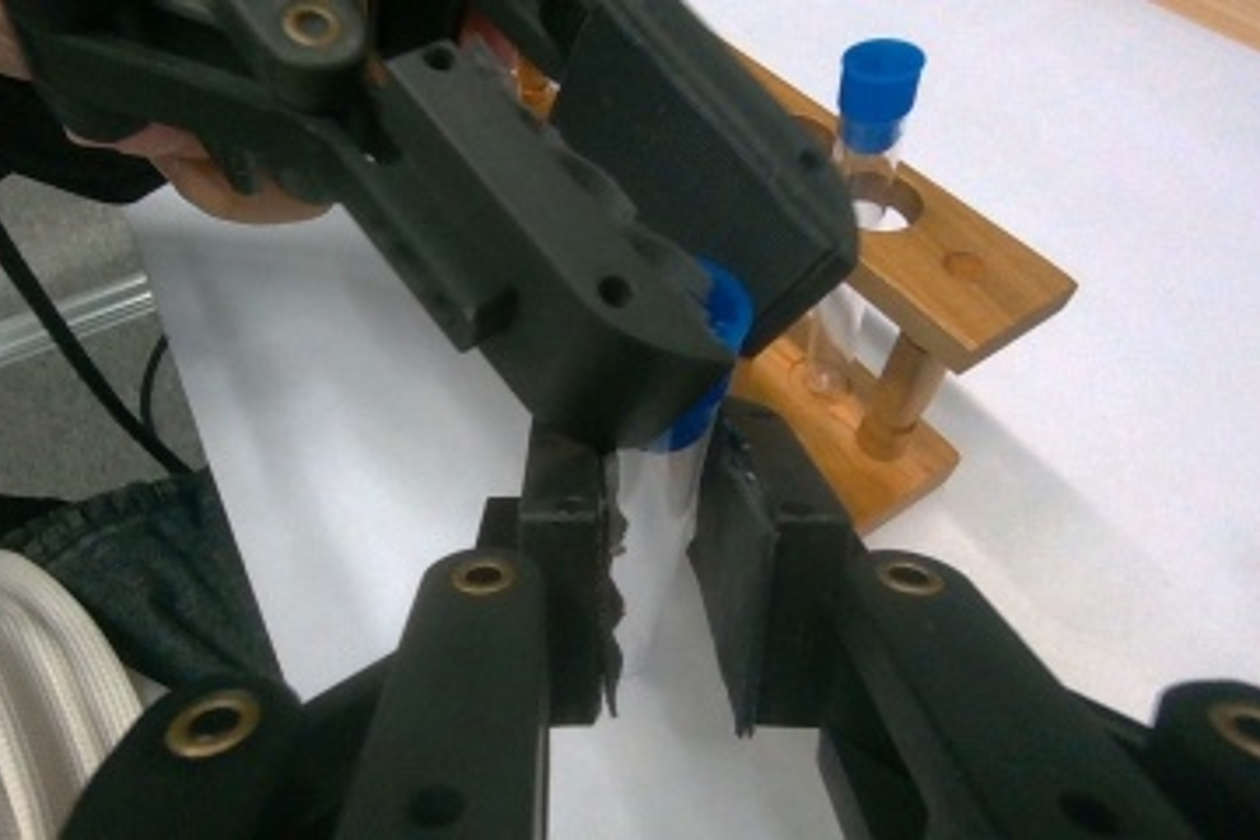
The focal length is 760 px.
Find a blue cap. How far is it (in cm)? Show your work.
Location: (883, 61)
Edges: (841, 80), (918, 80)
Size in the image = 918 - 841 = 77 px
Real size ≈ 1.5 cm
Depth = focal length * real size / size in the image = 760 * 1.5 / 77 = 14.8 cm
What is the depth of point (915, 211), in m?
0.187
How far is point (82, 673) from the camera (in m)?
0.245
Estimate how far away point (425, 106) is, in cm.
9.2
